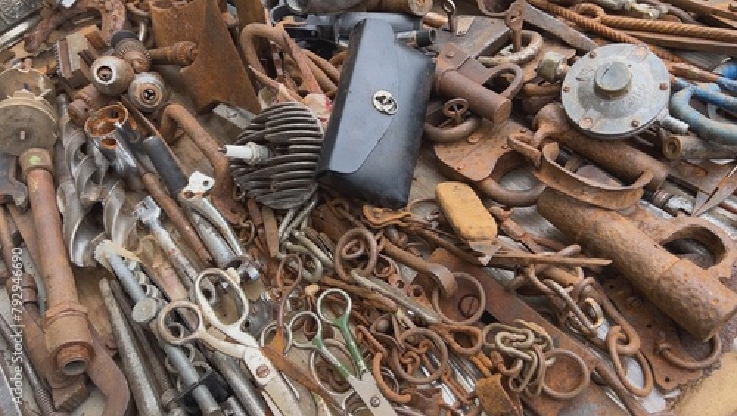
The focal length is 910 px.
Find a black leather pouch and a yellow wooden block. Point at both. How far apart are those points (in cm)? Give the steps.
Black leather pouch: at (376, 118), depth ~ 100.2 cm
Yellow wooden block: at (466, 211), depth ~ 94.4 cm
Difference across the image ~ 13.7 cm
Depth difference = 100.2 - 94.4 = 5.8 cm
Distance = sqrt(difference across the image**2 + depth difference**2) = sqrt(13.7**2 + 5.8**2) = 14.9 cm
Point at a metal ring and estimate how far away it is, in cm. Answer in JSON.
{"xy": [582, 375], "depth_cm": 85.5}
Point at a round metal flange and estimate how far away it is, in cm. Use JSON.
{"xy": [616, 90], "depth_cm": 96.2}
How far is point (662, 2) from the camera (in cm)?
115.6
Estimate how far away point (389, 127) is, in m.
1.005
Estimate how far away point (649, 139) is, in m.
1.001
